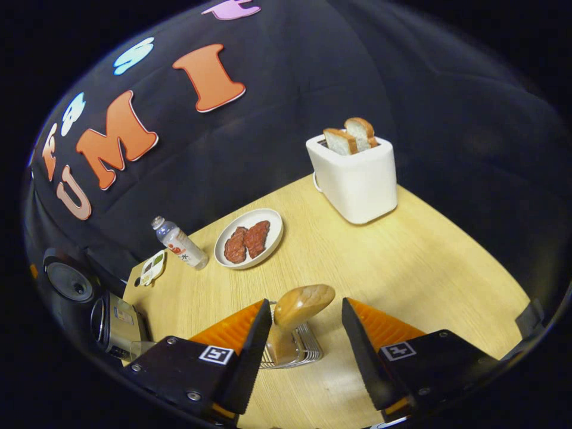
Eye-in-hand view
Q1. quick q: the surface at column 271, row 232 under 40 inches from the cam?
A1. Yep.

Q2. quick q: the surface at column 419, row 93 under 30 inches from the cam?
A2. Yep.

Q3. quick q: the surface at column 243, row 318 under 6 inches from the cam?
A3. Yep.

